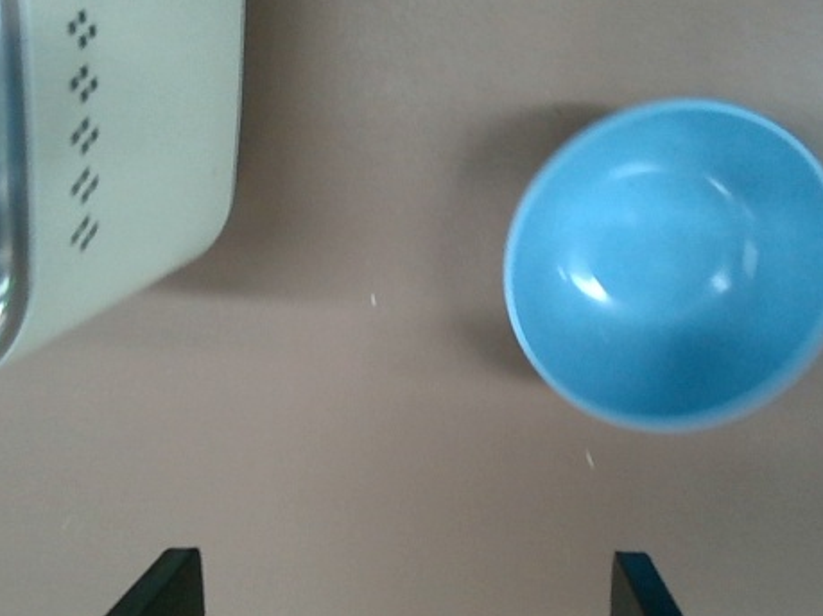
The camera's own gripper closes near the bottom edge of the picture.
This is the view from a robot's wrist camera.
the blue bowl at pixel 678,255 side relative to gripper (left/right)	right
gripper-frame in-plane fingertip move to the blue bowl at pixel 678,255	11.2 cm right, 8.3 cm up
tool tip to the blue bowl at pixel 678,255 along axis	15.3 cm
